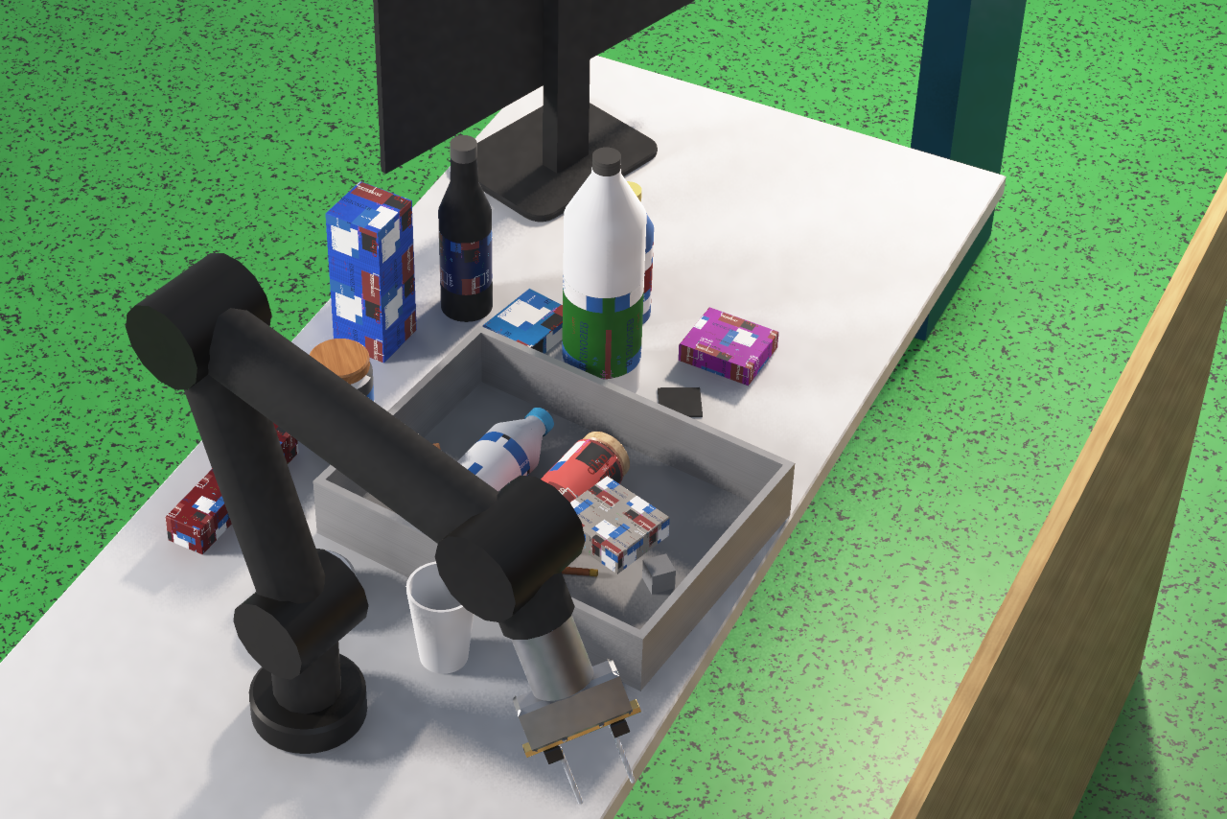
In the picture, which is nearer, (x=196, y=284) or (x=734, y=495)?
(x=196, y=284)

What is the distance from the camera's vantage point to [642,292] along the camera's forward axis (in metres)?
2.803

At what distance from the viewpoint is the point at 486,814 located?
8.000 ft

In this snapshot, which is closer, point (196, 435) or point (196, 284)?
point (196, 284)

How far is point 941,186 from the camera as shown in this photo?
3186mm

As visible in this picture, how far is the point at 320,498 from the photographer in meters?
2.673

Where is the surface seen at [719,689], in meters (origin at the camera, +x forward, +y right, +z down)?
(3.582, 0.147, 0.387)

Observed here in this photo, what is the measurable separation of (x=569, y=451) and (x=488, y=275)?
0.309 m

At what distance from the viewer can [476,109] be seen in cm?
303.7

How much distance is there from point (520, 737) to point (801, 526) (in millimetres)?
1374

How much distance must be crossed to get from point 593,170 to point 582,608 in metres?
0.473

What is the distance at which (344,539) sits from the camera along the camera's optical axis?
2.691 metres

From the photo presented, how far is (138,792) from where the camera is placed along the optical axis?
8.034 feet

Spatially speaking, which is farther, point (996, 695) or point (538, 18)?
point (538, 18)

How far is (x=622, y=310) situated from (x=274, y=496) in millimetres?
579

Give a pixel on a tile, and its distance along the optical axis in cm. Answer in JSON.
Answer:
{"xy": [682, 400], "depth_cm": 287.8}

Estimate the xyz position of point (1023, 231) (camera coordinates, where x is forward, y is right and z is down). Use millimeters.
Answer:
(4365, 691, -300)

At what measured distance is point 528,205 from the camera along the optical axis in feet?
10.244

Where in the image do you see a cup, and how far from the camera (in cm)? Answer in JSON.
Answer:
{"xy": [438, 621], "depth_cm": 250.7}
